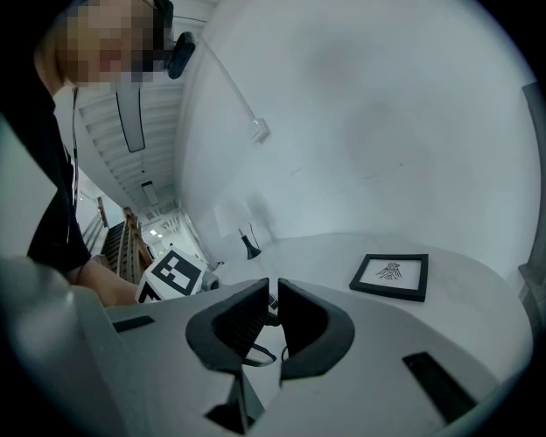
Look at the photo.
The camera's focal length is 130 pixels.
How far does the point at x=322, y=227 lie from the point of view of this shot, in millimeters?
587 mm

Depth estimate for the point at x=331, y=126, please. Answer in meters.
0.376 m

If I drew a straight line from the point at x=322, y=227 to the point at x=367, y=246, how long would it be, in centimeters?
24.9 cm

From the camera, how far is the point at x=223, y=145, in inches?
32.6 in

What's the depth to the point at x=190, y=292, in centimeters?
12.8 cm

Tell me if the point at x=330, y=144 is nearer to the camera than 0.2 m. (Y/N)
N

